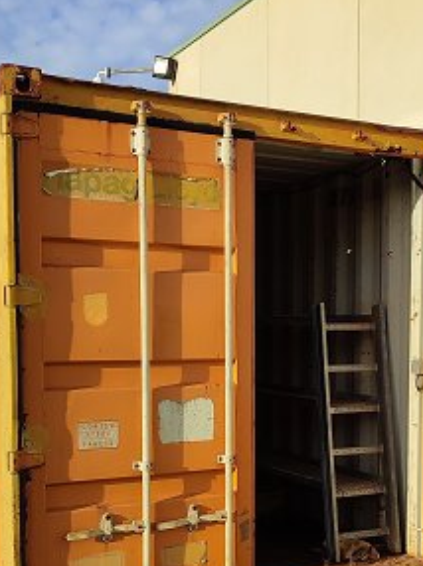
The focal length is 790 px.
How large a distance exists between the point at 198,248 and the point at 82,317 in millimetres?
766

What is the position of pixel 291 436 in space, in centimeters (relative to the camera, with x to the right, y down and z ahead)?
(73, 139, 702)

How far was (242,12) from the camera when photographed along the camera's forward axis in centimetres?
1686

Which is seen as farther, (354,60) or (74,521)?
(354,60)

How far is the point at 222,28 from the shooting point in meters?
17.6

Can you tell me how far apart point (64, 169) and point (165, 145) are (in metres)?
0.57

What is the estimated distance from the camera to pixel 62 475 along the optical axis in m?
3.99

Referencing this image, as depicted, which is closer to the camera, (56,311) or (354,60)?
(56,311)

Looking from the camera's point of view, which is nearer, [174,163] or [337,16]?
[174,163]

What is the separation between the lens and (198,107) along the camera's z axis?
4.49 m

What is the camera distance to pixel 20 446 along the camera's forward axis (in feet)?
12.8

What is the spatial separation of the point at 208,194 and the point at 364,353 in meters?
2.20

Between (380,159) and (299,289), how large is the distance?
68.0 inches

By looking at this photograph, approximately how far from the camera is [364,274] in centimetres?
615

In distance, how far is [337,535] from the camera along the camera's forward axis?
17.9 feet

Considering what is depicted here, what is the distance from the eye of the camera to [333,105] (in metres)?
13.4

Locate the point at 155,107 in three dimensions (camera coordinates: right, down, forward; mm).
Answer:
(-290, -907, 4333)

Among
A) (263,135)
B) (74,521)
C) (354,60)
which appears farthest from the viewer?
(354,60)

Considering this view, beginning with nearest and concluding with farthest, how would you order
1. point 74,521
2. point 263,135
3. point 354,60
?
1. point 74,521
2. point 263,135
3. point 354,60

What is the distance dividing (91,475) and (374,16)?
404 inches

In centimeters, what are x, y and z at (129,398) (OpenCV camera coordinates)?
(-43, 62, 416)

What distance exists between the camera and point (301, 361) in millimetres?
6954

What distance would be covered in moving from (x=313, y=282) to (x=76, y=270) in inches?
126
